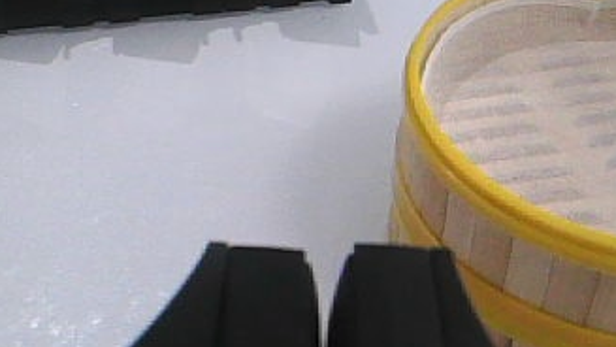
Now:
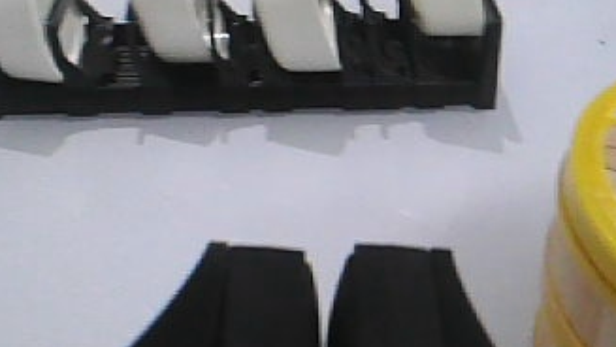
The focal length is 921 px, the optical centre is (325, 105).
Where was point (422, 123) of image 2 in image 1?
[277, 22]
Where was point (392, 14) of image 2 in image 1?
out of view
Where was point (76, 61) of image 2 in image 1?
out of view
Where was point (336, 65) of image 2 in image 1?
out of view
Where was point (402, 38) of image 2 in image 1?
out of view
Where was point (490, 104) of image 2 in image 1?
out of view
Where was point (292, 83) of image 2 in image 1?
out of view
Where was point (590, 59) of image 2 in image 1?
out of view
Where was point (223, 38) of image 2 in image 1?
out of view
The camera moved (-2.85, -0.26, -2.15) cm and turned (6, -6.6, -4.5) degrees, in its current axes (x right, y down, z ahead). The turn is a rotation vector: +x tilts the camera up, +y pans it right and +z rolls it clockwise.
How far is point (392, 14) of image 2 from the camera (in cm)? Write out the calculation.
Same point in image 1: out of view, so can't triangulate
Depth by eye ≈ 85.2 cm
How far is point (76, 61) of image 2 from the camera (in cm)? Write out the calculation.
Same point in image 1: out of view, so can't triangulate
Depth by eye ≈ 72.5 cm
